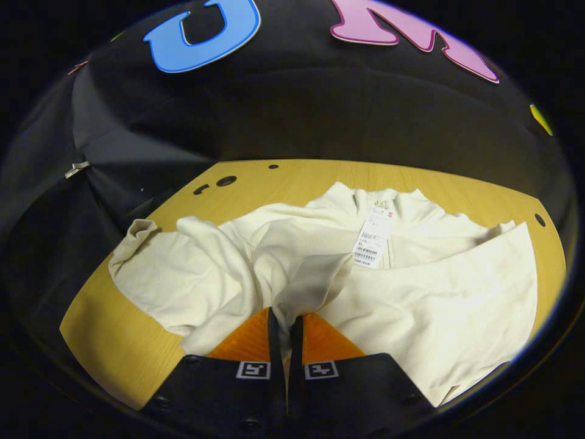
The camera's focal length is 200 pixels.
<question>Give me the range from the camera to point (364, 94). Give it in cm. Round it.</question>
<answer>29</answer>
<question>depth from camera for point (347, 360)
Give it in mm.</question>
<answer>63</answer>
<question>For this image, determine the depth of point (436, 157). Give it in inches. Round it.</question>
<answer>14</answer>
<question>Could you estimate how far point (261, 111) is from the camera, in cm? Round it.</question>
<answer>36</answer>
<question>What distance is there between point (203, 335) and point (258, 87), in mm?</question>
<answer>448</answer>
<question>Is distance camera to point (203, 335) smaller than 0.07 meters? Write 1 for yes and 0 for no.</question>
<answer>0</answer>
